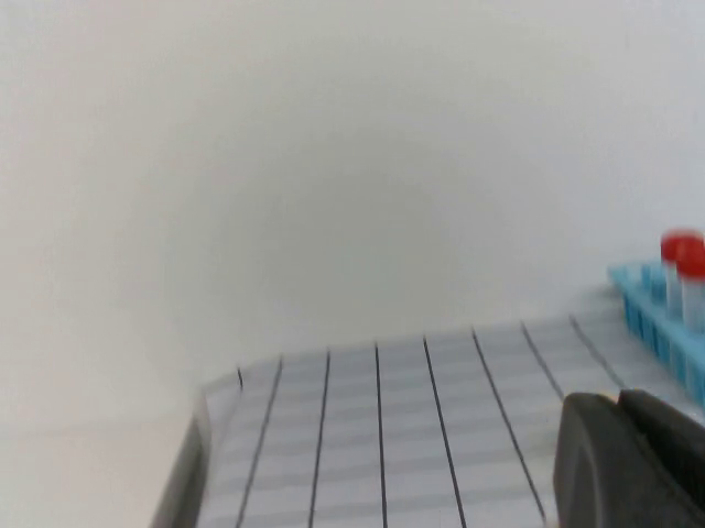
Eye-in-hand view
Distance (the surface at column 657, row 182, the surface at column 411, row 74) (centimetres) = 25
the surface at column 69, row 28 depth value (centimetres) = 61
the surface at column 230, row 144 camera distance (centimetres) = 64
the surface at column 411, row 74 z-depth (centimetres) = 61
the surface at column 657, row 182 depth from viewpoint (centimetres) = 64
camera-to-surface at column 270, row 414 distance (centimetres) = 62
